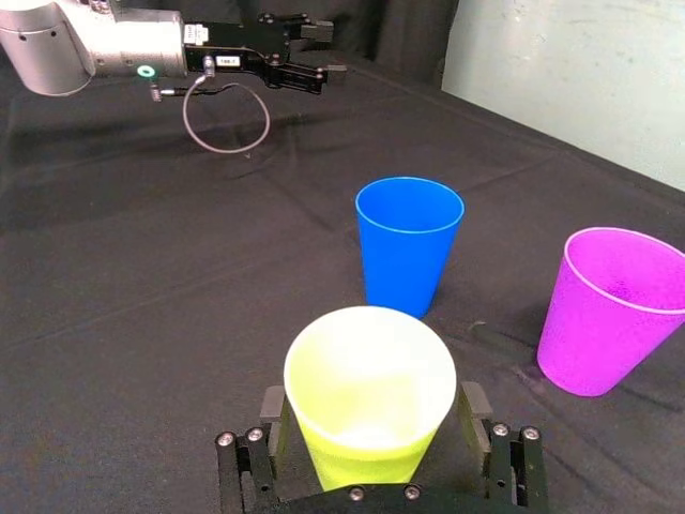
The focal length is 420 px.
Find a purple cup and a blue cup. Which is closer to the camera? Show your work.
Purple cup: at (610, 311), depth ≈ 19.3 cm
Blue cup: at (409, 241), depth ≈ 23.1 cm
Comparison: 19.3 < 23.1
Closer: purple cup
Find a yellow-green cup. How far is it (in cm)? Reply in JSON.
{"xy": [369, 397], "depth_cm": 18.5}
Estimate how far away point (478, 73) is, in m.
0.944
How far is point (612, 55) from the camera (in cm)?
69.1
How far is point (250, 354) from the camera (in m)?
0.266
